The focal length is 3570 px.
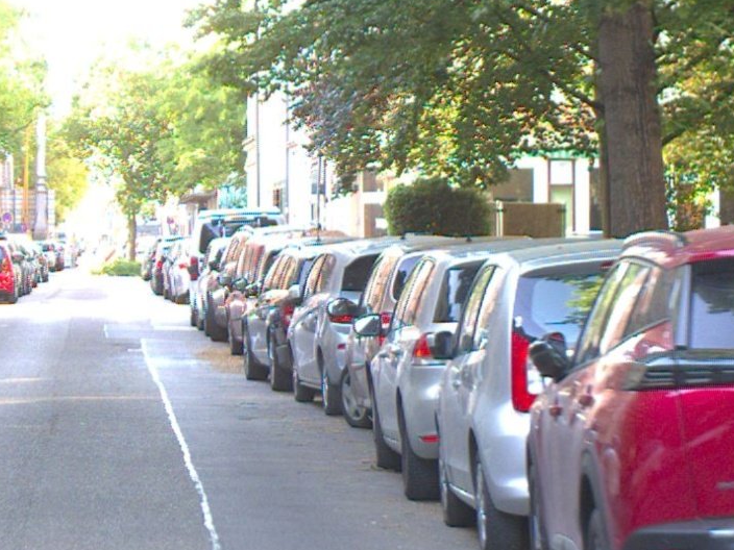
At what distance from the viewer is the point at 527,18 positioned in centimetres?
5484

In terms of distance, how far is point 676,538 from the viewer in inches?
435

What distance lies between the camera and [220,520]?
759 inches

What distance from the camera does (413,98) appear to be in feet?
199

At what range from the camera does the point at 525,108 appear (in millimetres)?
57379
